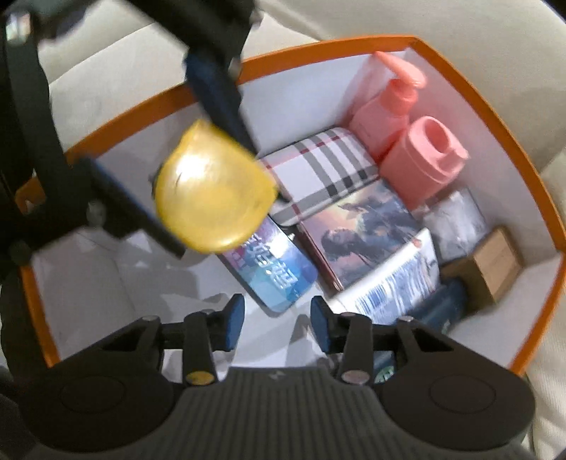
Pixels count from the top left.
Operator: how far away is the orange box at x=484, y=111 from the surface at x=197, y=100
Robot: about 19.6 centimeters
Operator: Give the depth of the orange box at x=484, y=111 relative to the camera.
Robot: about 14.0 centimeters
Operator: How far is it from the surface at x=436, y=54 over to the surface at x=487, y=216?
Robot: about 14.4 centimeters
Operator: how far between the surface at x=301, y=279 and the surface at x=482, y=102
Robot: about 19.5 centimeters
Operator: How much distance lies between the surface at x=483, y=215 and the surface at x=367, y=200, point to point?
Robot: about 11.3 centimeters
